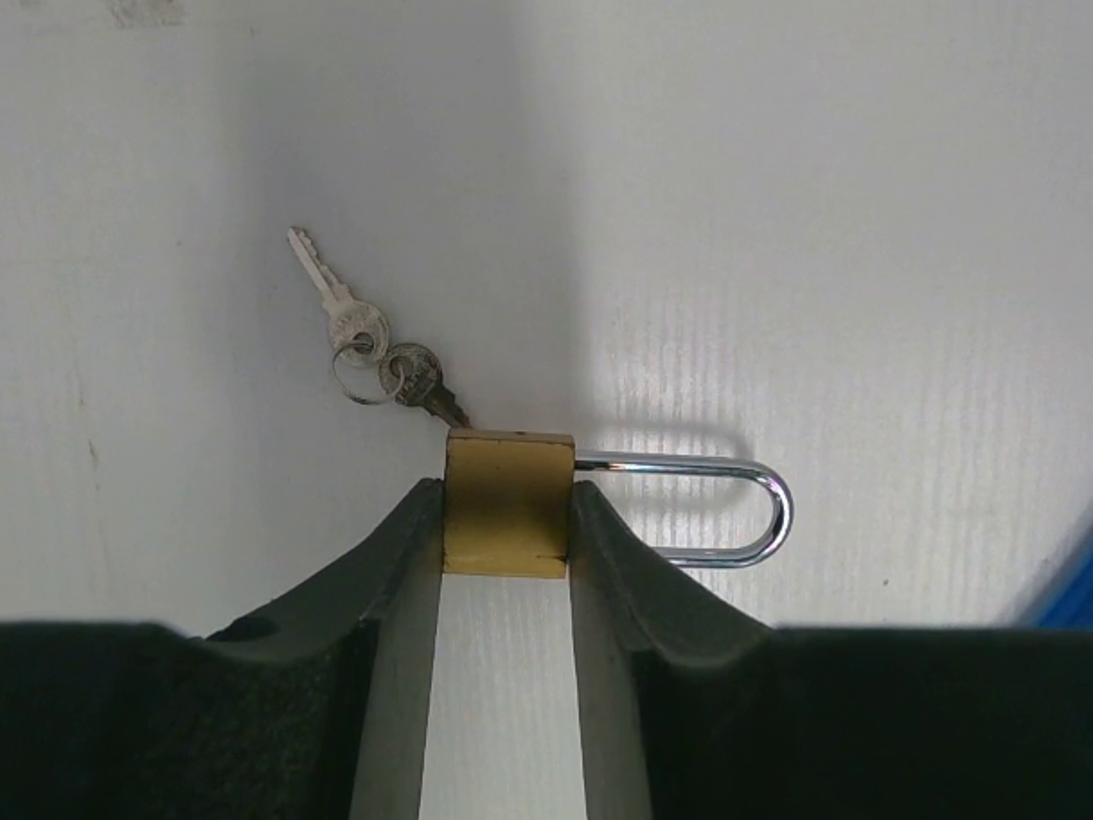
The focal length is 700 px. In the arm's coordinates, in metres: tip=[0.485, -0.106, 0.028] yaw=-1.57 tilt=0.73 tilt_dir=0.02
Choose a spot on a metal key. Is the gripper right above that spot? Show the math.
Metal key: pixel (412, 365)
Going straight down, the gripper lands at: (505, 494)
Error right in the picture ≈ -0.022 m
Error up in the picture ≈ 0.026 m
Picture right, in the arm's axes = (cos(yaw), sin(yaw)) = (cos(-1.57), sin(-1.57)) = (0.001, -1.000)
Picture up, in the arm's axes = (-sin(yaw), cos(yaw)) = (1.000, 0.001)
Move = error right · picture right + error up · picture up = -0.022 · (0.001, -1.000) + 0.026 · (1.000, 0.001) = (0.026, 0.022) m
Goal = tip + move = (0.485, -0.106) + (0.026, 0.022) = (0.511, -0.084) m
Length of the move = √(0.026² + 0.022²) = 0.034 m
Lined up (within 0.02 m)? 0.034 ≥ 0.02, so no
